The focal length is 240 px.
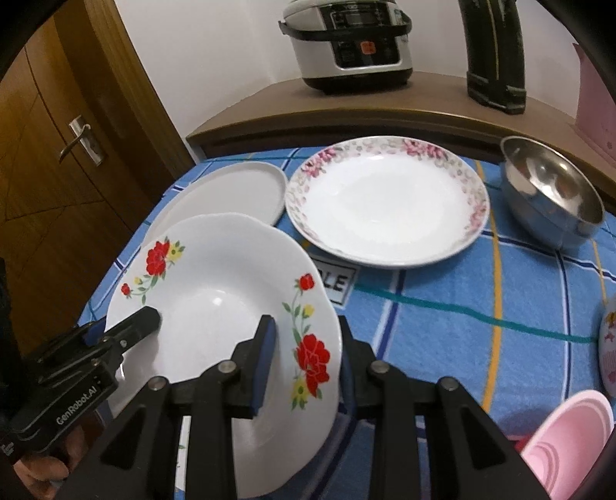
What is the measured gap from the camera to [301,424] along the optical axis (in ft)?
0.285

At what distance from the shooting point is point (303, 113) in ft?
0.971

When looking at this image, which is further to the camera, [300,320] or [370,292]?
[370,292]

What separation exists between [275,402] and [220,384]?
0.167ft

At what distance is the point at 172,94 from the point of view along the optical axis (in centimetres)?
34.8

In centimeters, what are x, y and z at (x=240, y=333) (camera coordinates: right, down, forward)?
(-3.7, 4.3, 13.7)

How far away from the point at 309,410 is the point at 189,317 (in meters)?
0.105

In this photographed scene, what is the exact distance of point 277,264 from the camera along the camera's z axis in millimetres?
125

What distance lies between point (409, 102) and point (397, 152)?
0.114 metres

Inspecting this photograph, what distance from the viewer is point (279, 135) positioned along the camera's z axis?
0.347 metres

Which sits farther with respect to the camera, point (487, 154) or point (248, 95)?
point (248, 95)

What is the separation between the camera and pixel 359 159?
234 mm

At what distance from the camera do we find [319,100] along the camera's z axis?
319 millimetres

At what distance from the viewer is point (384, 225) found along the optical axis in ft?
0.599

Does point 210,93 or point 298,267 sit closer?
point 298,267

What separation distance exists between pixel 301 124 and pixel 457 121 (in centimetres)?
22.3

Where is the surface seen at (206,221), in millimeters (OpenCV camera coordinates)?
(-61, -27, 145)
